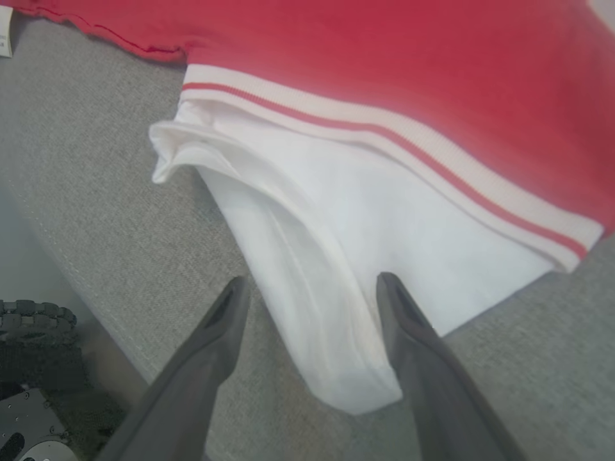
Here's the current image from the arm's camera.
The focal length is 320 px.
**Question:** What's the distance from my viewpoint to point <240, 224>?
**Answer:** 0.114 m.

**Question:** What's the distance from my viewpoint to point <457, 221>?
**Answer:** 0.097 m.

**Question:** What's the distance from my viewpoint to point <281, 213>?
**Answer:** 0.110 m.

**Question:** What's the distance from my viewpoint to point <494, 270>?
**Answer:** 0.094 m.

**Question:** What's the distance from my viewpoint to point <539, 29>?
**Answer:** 0.110 m.

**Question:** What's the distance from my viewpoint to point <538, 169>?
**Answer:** 0.095 m.

